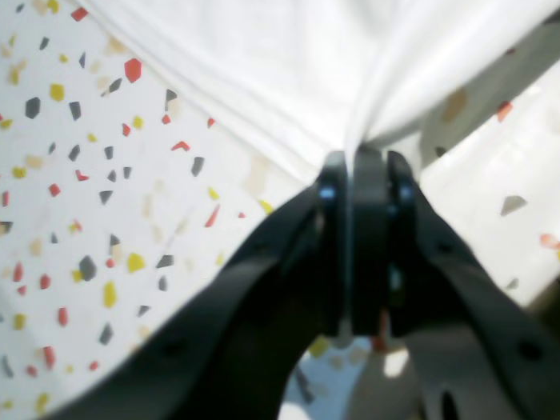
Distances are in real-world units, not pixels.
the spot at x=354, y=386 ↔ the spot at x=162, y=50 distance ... 191 mm
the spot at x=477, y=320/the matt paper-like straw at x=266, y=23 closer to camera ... no matt paper-like straw in this image
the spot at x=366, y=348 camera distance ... 175 mm
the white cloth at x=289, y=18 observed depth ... 194 mm
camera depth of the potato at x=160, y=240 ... not found
